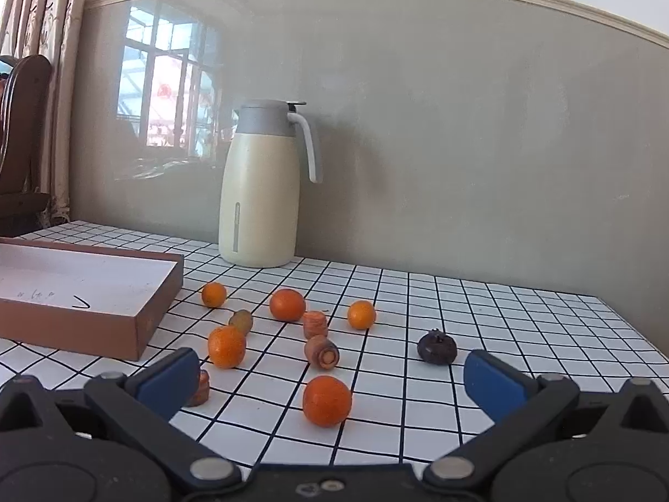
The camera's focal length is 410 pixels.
[INFO] the smaller orange located at (226,347) z-depth: 14 inches
